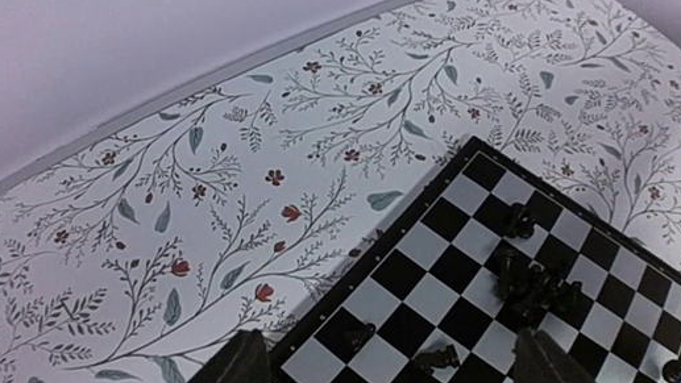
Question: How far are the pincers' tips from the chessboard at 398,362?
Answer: ~223mm

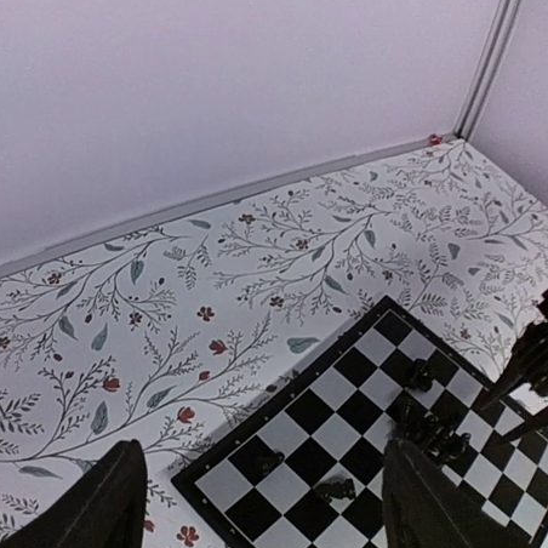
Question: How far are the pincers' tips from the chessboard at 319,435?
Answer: ~248mm

